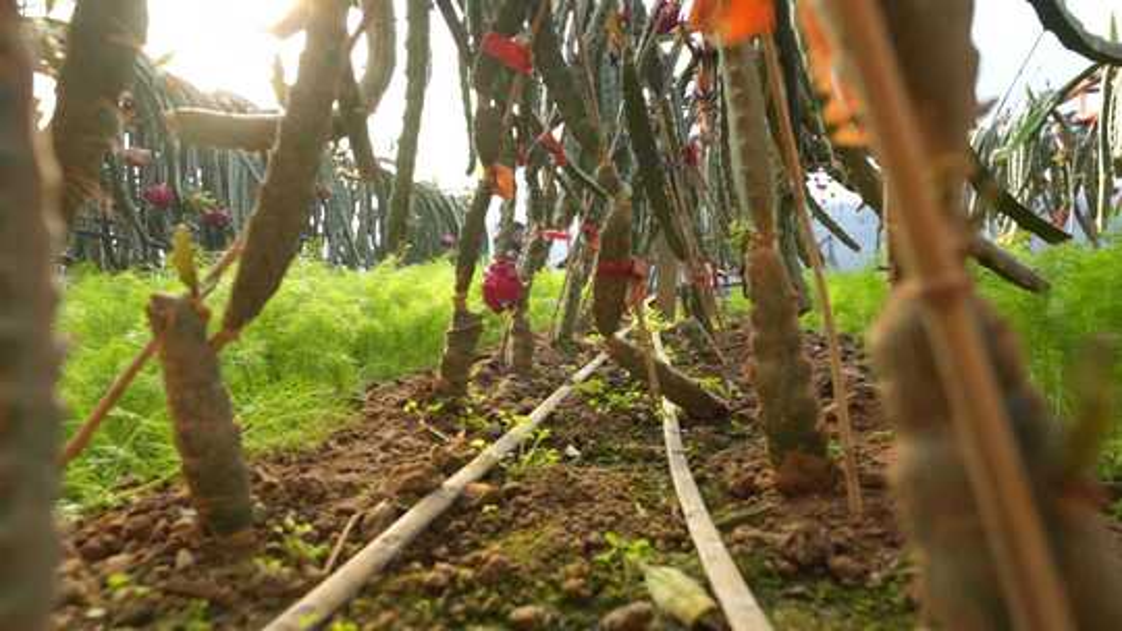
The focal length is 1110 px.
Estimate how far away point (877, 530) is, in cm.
141.0
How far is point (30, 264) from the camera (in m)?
0.790
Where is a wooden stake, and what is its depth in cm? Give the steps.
Location: (817, 270)
Edges: (767, 34), (859, 515)
Apparent span = sqrt((859 - 767)^2 + (515 - 34)^2) = 490 px
Physical span: about 60.0 cm
Depth = focal length * physical span / apparent span = 1110 * 60.0 / 490 = 135.9 cm
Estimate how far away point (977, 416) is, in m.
0.713
